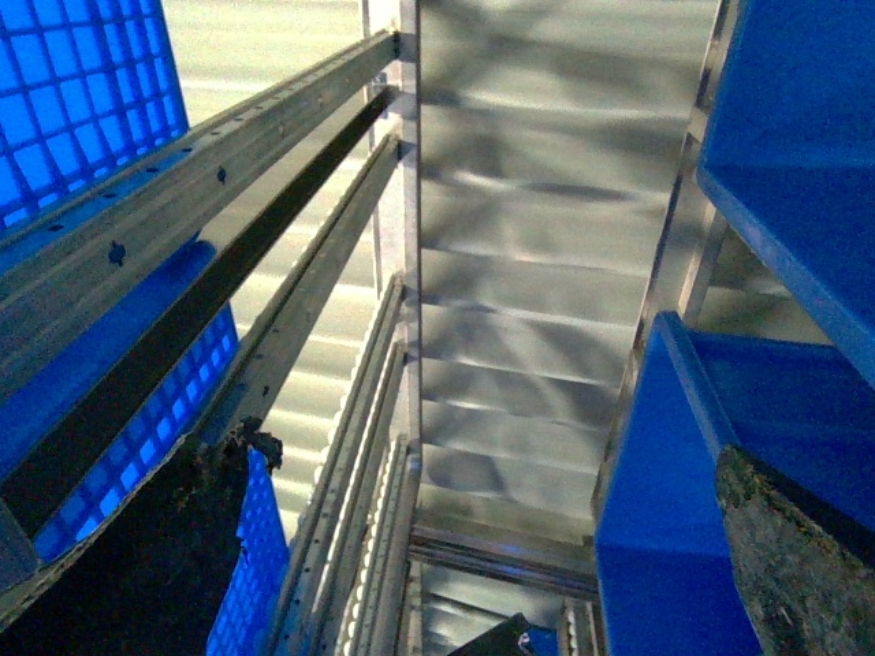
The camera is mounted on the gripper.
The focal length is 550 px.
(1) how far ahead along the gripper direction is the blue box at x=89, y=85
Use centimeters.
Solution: 22.4
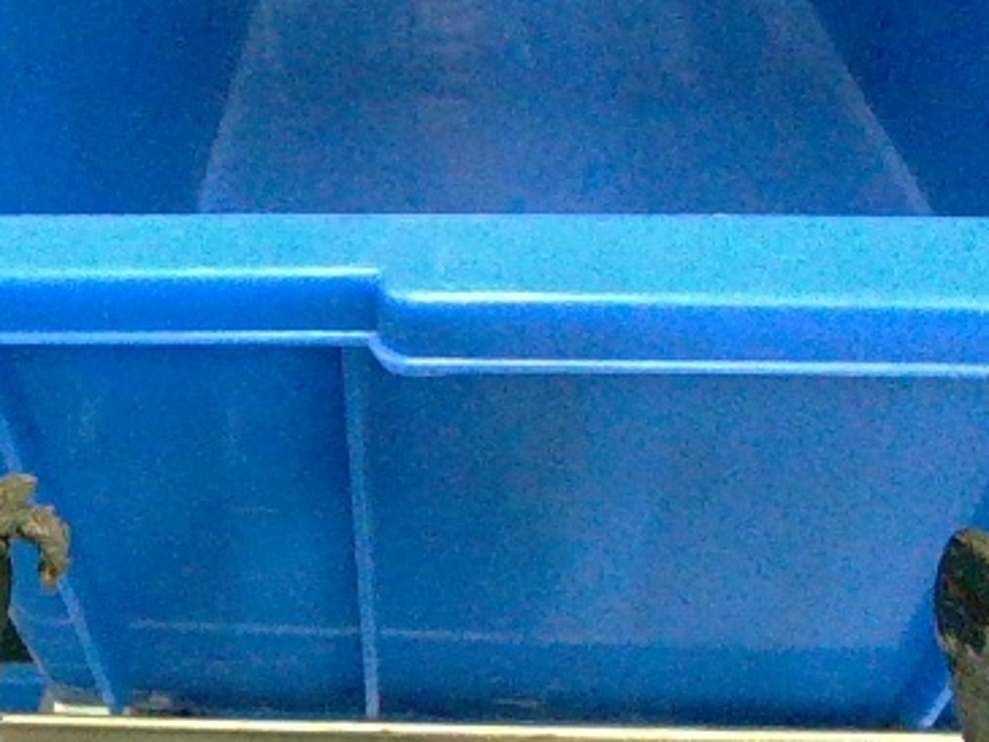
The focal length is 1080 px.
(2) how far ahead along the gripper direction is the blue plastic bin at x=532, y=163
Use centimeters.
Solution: 40.4
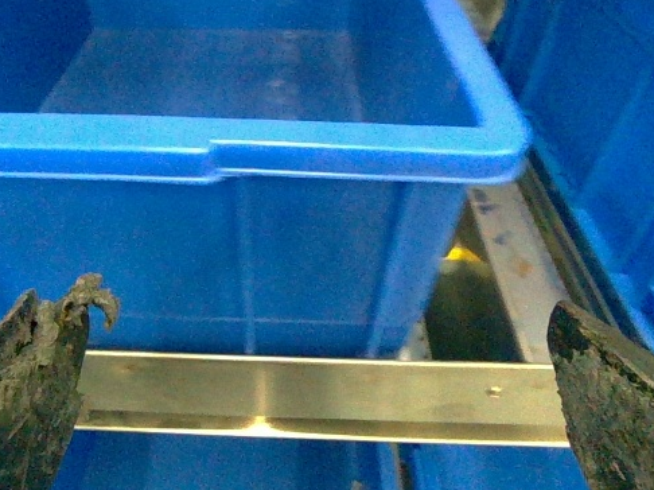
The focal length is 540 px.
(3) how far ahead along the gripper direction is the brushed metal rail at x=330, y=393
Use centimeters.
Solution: 11.8
